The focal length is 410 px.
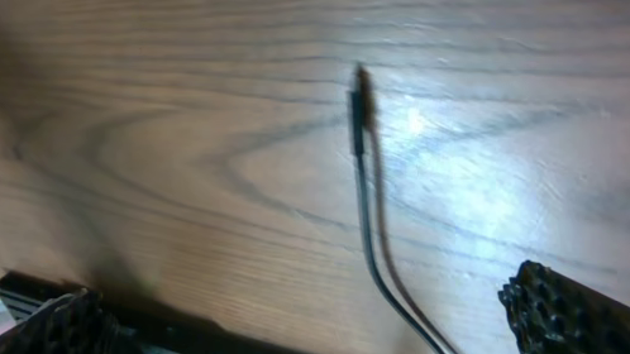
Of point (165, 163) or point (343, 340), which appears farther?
point (343, 340)

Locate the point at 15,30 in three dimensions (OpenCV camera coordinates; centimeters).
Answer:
(-19.3, -9.4, 24.7)

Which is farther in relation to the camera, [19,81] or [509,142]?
[19,81]

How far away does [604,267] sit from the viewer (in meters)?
0.192

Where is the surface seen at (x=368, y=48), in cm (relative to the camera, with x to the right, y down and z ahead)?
(2.3, -5.6, 17.7)

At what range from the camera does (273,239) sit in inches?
10.29

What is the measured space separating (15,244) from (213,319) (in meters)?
0.242

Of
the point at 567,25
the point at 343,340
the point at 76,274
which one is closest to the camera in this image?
the point at 567,25

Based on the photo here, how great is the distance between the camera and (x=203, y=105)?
0.225 m

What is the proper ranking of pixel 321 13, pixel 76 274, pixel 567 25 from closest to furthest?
pixel 567 25
pixel 321 13
pixel 76 274

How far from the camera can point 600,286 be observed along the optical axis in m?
0.198

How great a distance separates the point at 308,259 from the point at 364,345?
77mm

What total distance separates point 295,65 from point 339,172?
60mm

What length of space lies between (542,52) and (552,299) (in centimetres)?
10.8

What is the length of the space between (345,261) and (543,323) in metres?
0.168

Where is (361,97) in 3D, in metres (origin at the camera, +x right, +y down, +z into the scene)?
(0.021, -0.036, 0.188)

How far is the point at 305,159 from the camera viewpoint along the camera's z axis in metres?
0.220

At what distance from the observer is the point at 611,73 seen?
0.497 ft

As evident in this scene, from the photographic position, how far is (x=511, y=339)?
0.234m

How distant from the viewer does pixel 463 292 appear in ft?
0.753

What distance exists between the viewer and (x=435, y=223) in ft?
0.695

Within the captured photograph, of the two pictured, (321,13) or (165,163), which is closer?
(321,13)

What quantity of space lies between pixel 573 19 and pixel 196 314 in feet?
1.060
